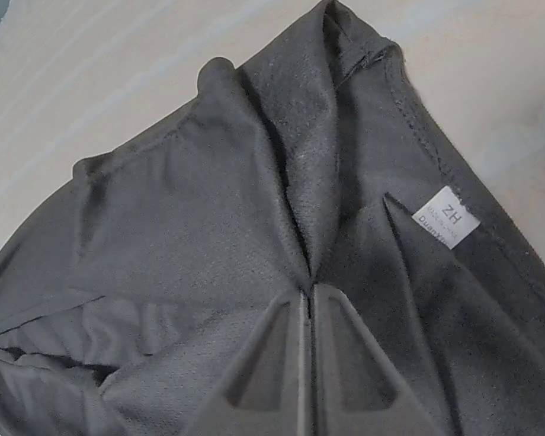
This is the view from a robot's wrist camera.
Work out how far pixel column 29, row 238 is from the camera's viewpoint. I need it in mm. 226
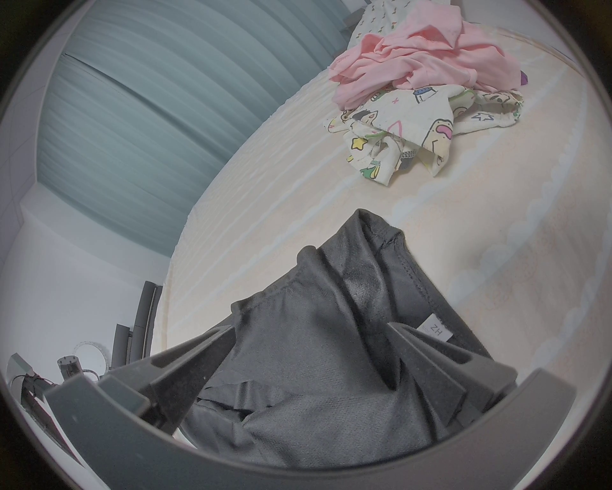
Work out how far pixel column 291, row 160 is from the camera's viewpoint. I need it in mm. 314
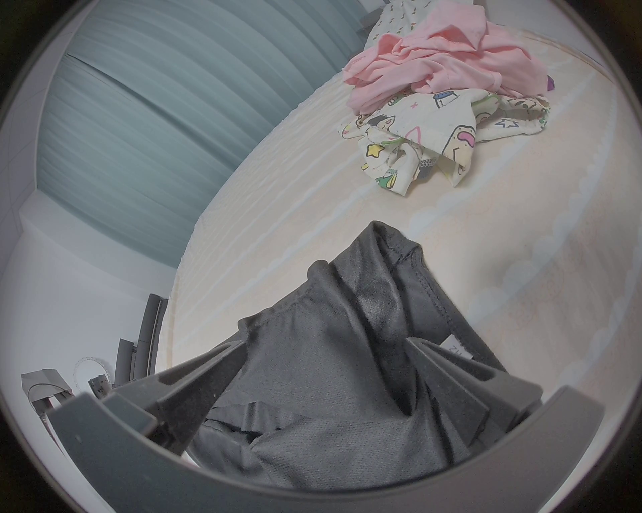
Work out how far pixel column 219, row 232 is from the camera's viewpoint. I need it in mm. 519
